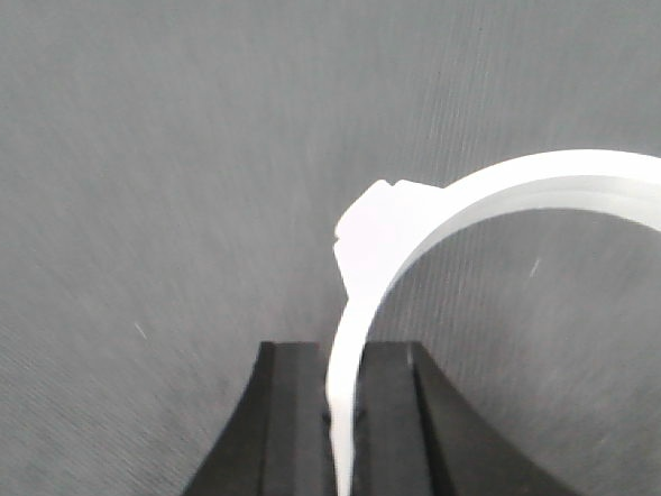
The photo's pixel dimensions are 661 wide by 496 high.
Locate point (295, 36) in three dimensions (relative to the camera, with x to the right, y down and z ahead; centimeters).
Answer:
(-1.5, -9.1, 23.9)

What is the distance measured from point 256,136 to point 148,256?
0.203 feet

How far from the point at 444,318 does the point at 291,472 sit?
0.111m

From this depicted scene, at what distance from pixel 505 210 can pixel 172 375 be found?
0.117 m

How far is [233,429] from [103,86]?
0.189 meters

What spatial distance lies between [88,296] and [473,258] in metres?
0.135

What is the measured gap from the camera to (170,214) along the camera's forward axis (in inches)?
8.20

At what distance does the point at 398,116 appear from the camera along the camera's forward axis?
0.220m

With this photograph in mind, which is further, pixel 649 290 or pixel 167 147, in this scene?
pixel 167 147

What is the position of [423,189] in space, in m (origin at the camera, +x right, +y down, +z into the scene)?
(0.023, -0.014, 0.135)

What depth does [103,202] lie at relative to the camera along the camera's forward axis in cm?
21.2

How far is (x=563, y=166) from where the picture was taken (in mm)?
128

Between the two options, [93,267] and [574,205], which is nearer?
[574,205]

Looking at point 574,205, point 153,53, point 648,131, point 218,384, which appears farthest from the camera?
point 153,53

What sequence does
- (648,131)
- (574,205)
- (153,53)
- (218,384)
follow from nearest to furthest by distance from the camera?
(574,205) → (218,384) → (648,131) → (153,53)

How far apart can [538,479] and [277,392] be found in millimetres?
45

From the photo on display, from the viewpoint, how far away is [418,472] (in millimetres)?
84

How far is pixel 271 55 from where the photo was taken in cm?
23.6

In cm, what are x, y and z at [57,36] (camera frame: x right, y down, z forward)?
(-11.9, -9.3, 24.6)

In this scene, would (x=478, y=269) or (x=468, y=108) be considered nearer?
(x=478, y=269)

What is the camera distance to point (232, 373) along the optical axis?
184mm

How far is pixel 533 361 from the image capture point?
0.178 meters

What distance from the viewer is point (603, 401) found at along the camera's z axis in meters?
0.172
